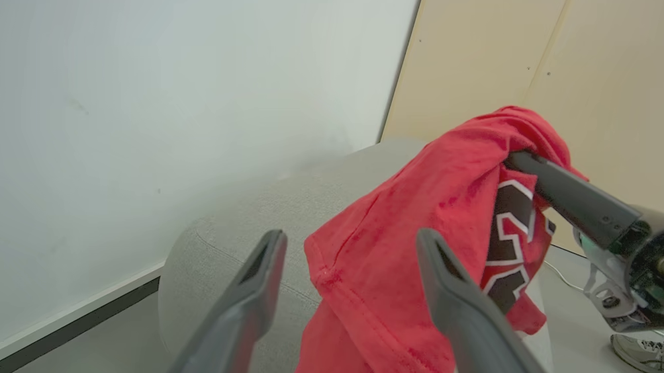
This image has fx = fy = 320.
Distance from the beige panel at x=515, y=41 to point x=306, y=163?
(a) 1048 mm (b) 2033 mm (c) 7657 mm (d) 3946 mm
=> (a) 1048 mm
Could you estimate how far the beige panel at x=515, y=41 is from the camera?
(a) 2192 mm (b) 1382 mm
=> (b) 1382 mm
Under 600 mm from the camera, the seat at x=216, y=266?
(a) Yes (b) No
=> (a) Yes
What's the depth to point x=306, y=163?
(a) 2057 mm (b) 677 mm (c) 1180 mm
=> (c) 1180 mm
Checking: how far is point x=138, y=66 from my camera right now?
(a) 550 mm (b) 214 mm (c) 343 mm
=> (a) 550 mm
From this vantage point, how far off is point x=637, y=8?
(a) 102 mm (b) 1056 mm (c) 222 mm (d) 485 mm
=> (b) 1056 mm
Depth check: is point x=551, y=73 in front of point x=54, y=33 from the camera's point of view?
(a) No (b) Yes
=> (a) No
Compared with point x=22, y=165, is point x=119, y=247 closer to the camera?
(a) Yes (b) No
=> (b) No
